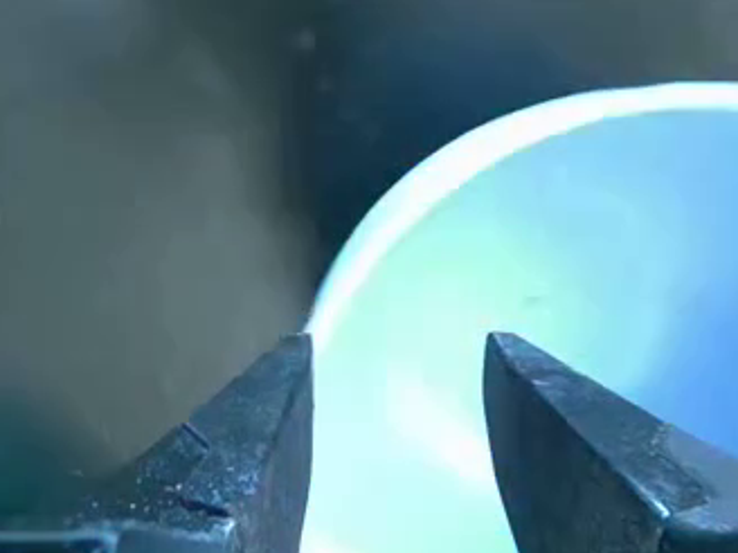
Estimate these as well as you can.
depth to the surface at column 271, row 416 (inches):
3.0
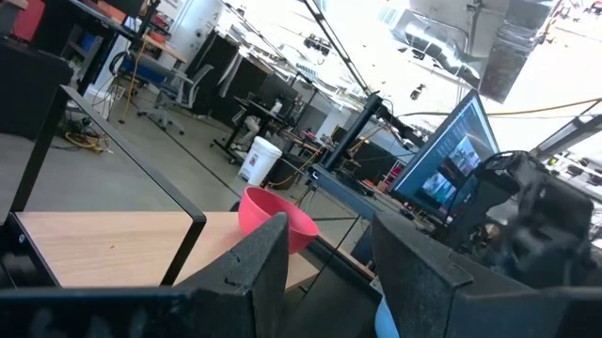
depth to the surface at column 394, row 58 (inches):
168.1
